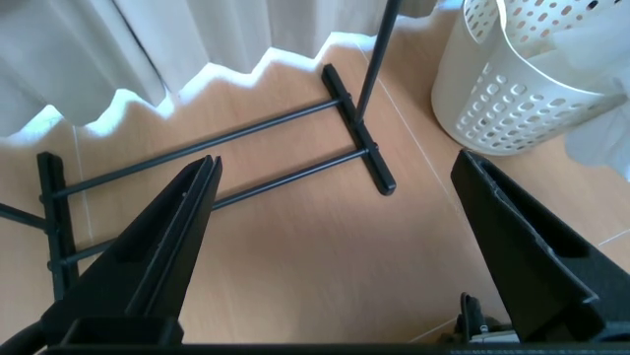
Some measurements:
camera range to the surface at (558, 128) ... 68.1 centimeters
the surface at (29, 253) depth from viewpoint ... 74.9 centimeters
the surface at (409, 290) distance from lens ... 72.7 centimeters
